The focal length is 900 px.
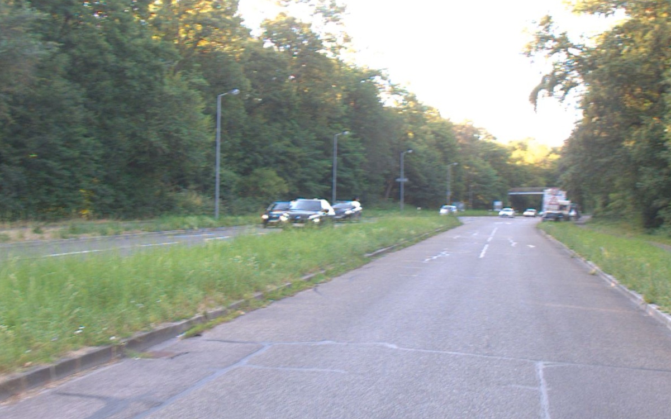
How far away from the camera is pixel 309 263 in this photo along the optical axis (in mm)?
18634

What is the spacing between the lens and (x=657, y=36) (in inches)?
2037

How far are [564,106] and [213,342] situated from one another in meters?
54.2

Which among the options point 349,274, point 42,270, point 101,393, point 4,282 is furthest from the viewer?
point 349,274

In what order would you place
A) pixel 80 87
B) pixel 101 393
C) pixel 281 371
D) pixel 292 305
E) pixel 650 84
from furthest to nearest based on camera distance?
pixel 650 84, pixel 80 87, pixel 292 305, pixel 281 371, pixel 101 393

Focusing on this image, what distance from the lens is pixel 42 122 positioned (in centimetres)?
3776

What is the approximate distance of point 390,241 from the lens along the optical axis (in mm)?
31871

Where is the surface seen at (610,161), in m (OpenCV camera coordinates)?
(16.40, -2.76, 55.29)

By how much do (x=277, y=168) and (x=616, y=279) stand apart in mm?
58568

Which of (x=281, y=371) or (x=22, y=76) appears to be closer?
(x=281, y=371)

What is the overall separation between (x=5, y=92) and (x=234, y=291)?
27916 mm

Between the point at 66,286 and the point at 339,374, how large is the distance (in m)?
3.51

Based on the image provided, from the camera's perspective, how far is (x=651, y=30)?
5234 cm

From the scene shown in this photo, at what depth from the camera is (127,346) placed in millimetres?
9165

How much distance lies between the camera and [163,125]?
155 feet

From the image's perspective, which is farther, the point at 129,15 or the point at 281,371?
the point at 129,15

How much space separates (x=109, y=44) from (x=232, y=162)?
28557mm

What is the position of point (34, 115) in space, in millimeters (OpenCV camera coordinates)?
(-12675, -3788, 37286)

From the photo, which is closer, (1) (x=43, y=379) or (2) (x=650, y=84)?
(1) (x=43, y=379)

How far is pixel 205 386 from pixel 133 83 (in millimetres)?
38986

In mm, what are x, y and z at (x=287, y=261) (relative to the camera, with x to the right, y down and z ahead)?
(-961, 979, 17883)

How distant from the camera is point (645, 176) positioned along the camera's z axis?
5019 centimetres

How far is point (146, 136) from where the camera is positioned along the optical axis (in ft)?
151
